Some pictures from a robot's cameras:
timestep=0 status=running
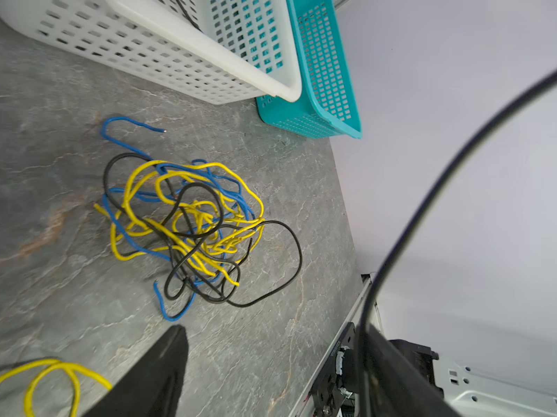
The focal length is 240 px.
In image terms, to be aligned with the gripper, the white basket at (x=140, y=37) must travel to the right.
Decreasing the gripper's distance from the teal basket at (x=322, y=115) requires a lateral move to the right.
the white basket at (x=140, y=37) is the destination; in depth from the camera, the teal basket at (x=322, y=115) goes closer
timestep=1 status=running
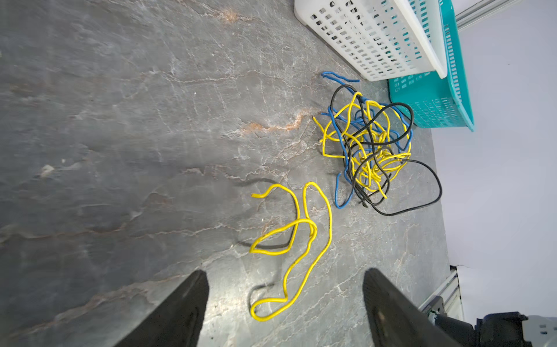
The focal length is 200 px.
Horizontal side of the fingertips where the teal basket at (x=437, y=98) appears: right
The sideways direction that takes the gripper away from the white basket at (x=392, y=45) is left.
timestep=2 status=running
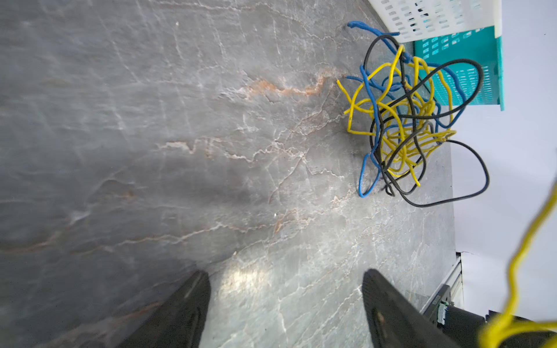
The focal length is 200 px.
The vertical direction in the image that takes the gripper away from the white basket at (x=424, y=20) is down.
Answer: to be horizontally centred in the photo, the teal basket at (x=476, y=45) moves left.
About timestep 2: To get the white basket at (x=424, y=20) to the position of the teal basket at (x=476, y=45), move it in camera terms 0.107 meters right, 0.001 meters down and 0.045 meters forward.
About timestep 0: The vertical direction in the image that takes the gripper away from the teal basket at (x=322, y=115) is down.
